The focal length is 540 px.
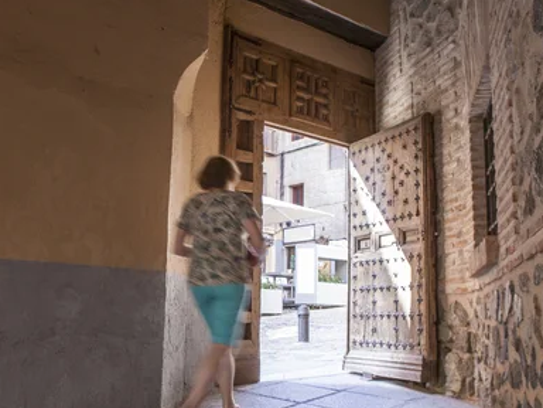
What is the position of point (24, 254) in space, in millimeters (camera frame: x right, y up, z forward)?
(-1362, -276, 2856)

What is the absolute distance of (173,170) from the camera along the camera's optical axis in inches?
148

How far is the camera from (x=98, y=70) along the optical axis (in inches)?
131

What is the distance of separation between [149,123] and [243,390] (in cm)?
229

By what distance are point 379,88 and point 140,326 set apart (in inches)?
163

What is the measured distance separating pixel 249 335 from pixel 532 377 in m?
3.05

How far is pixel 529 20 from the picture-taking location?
2.08m

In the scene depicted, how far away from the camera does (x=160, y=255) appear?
3.45m

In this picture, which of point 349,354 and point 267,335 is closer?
point 349,354

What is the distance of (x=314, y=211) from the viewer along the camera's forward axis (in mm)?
15992

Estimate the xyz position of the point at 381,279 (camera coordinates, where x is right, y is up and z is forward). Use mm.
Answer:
(1088, -762, 5440)

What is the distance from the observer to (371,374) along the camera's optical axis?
5.19 m

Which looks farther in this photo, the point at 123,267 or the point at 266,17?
the point at 266,17

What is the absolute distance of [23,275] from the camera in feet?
9.28

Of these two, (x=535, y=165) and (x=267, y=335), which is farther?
(x=267, y=335)

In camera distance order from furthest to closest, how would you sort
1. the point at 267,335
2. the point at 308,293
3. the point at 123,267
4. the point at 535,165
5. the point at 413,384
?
the point at 308,293, the point at 267,335, the point at 413,384, the point at 123,267, the point at 535,165

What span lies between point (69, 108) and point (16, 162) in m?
0.48

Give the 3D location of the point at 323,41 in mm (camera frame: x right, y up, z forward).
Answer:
(542, 1731, 5943)

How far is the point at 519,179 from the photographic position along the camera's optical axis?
95.0 inches

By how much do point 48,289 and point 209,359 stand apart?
1001 millimetres

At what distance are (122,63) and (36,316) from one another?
1.67 metres

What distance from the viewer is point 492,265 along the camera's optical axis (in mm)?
3304

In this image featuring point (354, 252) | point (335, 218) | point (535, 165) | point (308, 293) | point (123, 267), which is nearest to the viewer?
point (535, 165)
